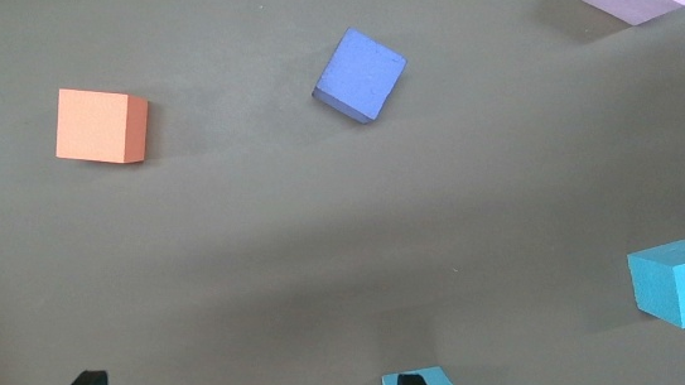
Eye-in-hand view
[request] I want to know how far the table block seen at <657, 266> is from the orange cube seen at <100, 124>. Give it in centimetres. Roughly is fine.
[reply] 53 cm
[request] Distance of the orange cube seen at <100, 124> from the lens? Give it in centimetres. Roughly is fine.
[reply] 42 cm
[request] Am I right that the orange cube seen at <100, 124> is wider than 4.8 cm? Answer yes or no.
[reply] yes
